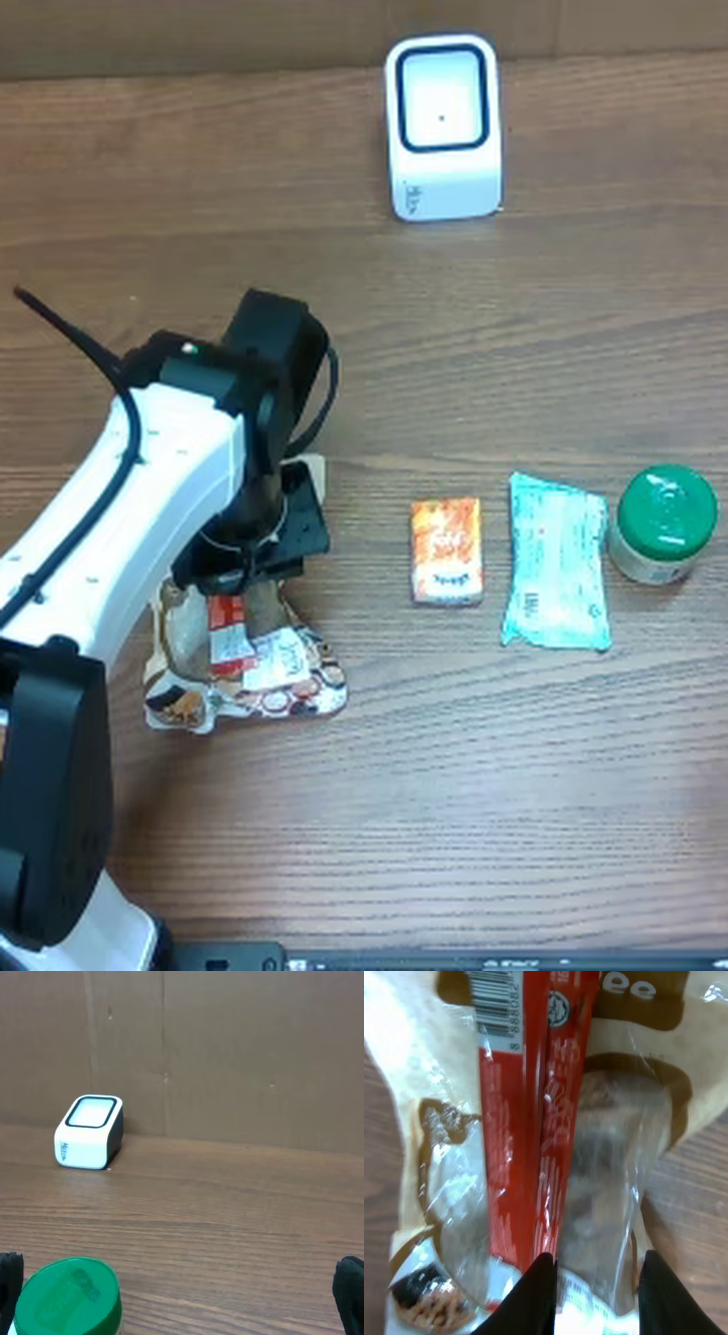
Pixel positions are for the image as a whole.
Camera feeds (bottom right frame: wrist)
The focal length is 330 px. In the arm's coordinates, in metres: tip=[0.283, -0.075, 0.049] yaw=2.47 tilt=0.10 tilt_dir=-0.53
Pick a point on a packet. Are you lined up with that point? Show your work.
Packet: pixel (529, 1123)
Going straight down, the gripper lands at: (598, 1210)
Offset right in the image ≈ -0.020 m
Offset up in the image ≈ 0.036 m
Image right, in the arm's axes = (cos(yaw), sin(yaw)) = (cos(2.47), sin(2.47)) = (-0.783, 0.622)
Image up, in the arm's axes = (-sin(yaw), cos(yaw)) = (-0.622, -0.783)
Move = offset right · image right + offset up · image up = -0.020 · (-0.783, 0.622) + 0.036 · (-0.622, -0.783) = (-0.007, -0.041) m
New position = tip + move = (0.283, -0.075) + (-0.007, -0.041) = (0.276, -0.116) m
Length of the move = √((-0.007)² + (-0.041)²) = 0.042 m
Lined up (within 0.02 m)? 0.042 ≥ 0.02, so no
